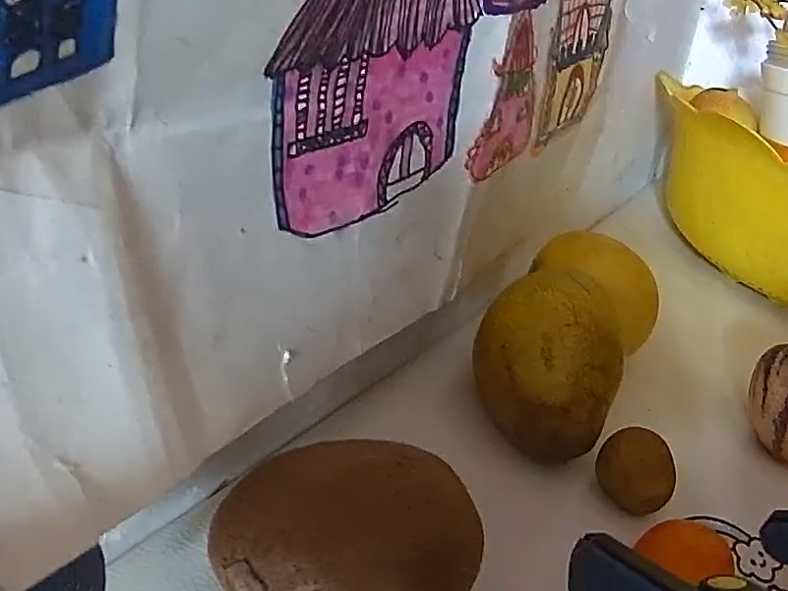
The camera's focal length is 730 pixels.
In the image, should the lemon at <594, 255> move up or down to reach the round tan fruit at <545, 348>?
down

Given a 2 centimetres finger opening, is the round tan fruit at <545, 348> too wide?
yes

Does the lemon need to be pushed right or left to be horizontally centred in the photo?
left

